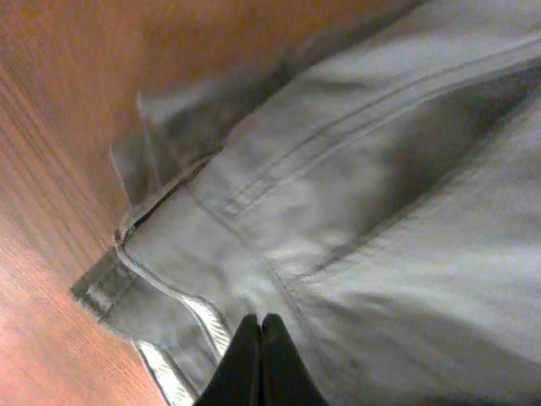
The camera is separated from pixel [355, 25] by 168 mm.
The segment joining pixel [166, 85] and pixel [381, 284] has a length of 149 mm.
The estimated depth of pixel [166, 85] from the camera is 179 mm.
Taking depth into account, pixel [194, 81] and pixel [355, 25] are 80 mm apart.
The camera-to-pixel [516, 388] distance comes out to 191 mm.
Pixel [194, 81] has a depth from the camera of 178 mm.
